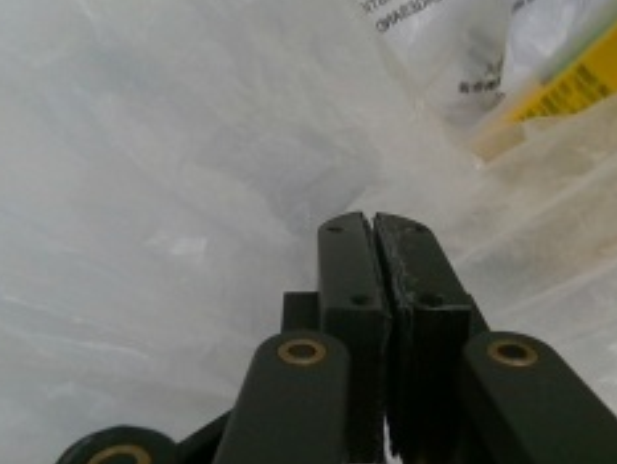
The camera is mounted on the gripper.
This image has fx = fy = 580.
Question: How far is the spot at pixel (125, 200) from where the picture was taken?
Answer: about 0.149 m

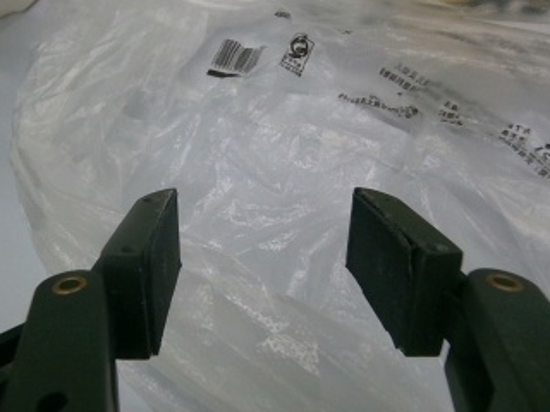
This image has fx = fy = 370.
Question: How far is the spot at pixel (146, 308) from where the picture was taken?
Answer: about 0.073 m

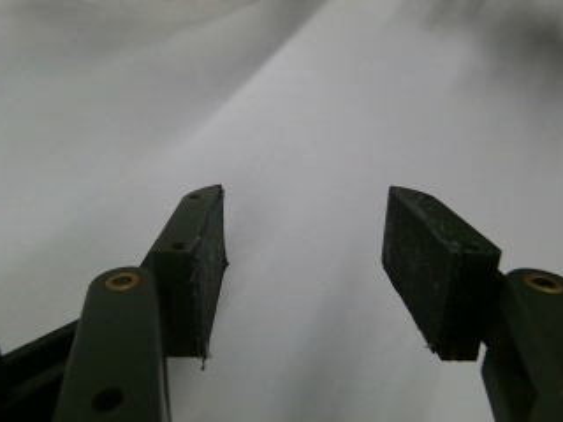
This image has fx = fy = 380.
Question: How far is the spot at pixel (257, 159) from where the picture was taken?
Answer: about 0.156 m

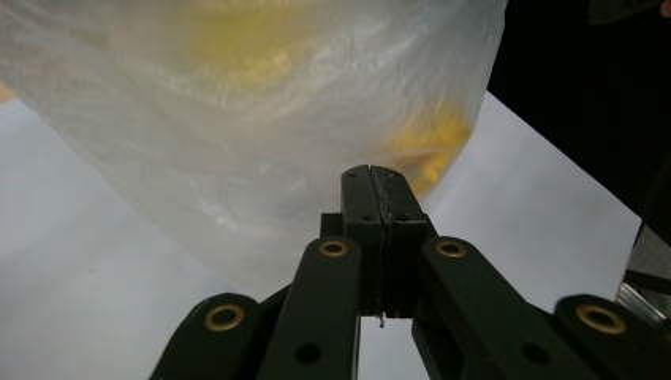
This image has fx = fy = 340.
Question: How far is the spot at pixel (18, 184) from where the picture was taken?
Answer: about 0.244 m

